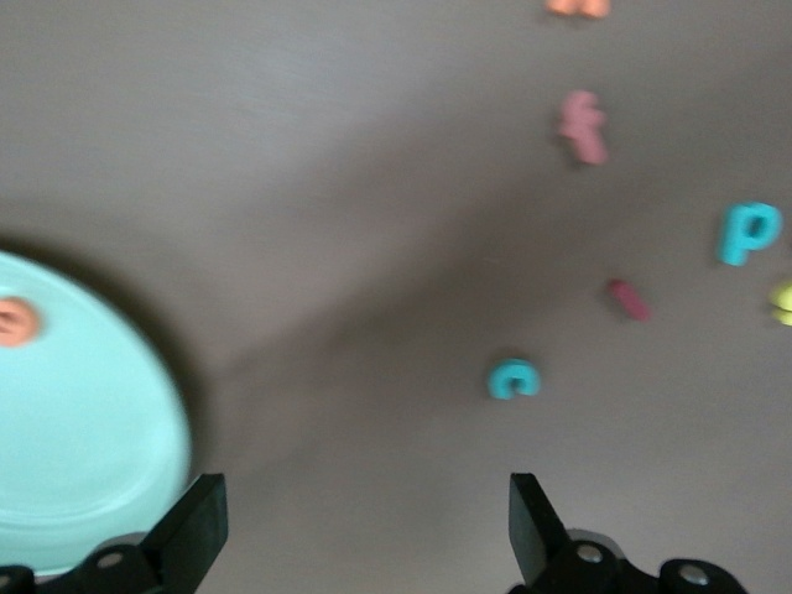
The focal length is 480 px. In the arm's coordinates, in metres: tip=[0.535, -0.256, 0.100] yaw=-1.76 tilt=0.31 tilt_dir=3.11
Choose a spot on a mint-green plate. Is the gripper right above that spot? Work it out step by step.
Mint-green plate: at (94, 433)
Going straight down, the gripper lands at: (370, 342)
Gap right in the picture: about -0.155 m
Gap up in the picture: about -0.044 m
Picture right, in the arm's axes = (cos(yaw), sin(yaw)) = (cos(-1.76), sin(-1.76)) = (-0.188, -0.982)
Picture up, in the arm's axes = (-sin(yaw), cos(yaw)) = (0.982, -0.188)
Move = gap right * picture right + gap up * picture up = -0.155 * (-0.188, -0.982) + (-0.044) * (0.982, -0.188) = (-0.014, 0.160) m
Target = tip + move = (0.535, -0.256) + (-0.014, 0.160) = (0.521, -0.096) m
Distance to move = sqrt((-0.014)^2 + 0.160^2) = 0.161 m
Lined up (within 0.02 m)? 0.161 >= 0.02, so no
